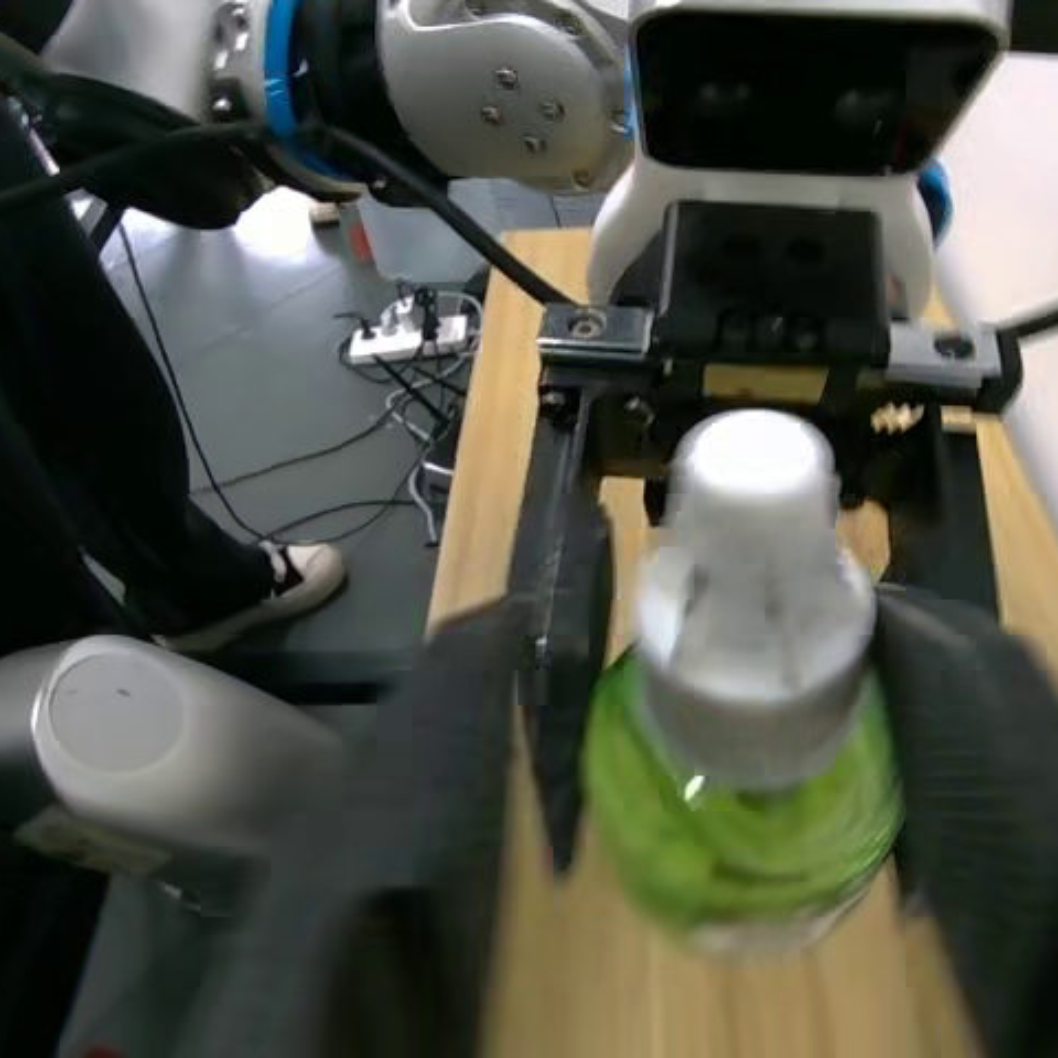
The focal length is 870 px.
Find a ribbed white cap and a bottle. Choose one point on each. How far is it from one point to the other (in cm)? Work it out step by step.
Ribbed white cap: at (752, 622), depth ≈ 9.0 cm
Bottle: at (739, 748), depth ≈ 9.5 cm
Difference across the image ≈ 1.4 cm
Depth difference = 9.5 − 9.0 = 0.5 cm
Straight-line distance = √(difference across the image² + depth difference²) = √(1.4² + 0.5²) = 1.5 cm
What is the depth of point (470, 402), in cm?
48.0
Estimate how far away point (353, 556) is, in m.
1.237
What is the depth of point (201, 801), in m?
0.391
